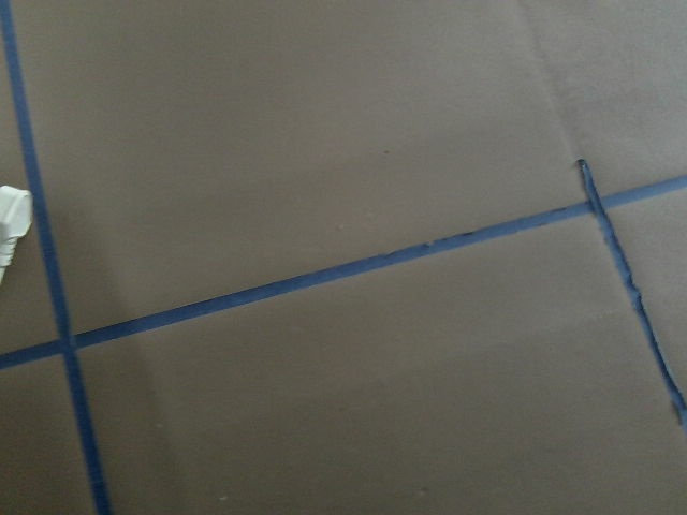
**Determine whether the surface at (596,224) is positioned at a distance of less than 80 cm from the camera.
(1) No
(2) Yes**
(2)

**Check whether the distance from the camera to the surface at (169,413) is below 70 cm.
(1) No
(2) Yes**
(2)

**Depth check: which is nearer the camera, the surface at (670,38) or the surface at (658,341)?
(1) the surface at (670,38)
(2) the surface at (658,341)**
(2)

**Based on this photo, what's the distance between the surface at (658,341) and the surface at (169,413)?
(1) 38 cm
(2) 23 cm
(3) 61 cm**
(1)

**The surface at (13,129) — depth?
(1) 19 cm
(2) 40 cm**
(2)

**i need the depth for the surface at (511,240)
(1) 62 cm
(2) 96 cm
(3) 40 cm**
(3)

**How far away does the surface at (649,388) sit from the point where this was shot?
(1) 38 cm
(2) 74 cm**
(1)

